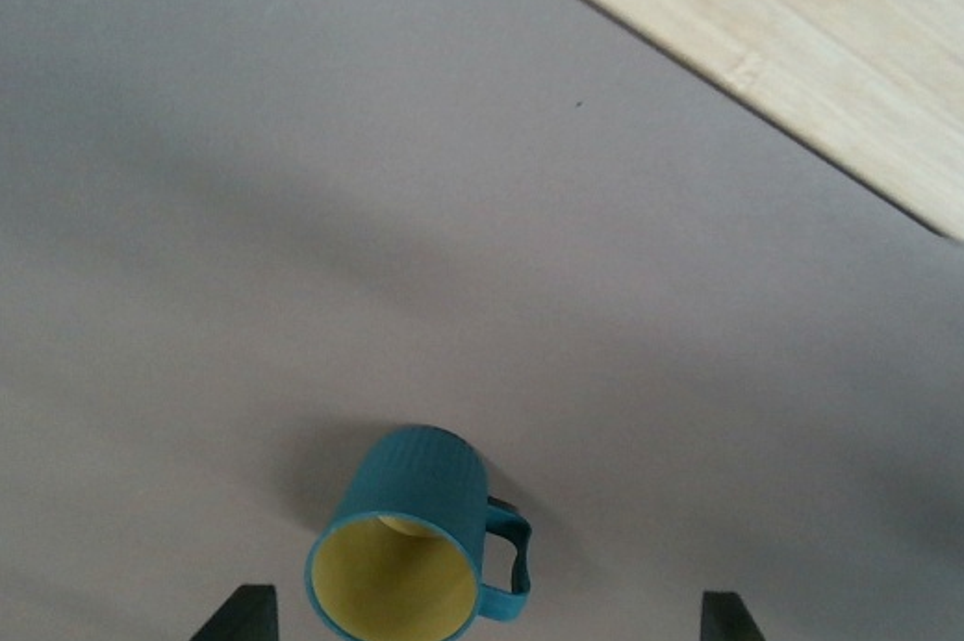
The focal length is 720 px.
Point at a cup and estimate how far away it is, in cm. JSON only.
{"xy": [371, 599], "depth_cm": 36.9}
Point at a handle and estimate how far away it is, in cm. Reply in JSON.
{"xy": [507, 525], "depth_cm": 42.4}
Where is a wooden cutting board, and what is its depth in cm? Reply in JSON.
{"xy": [924, 45], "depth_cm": 32.6}
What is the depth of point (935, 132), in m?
0.340
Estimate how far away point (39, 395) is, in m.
0.406
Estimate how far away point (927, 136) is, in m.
0.340
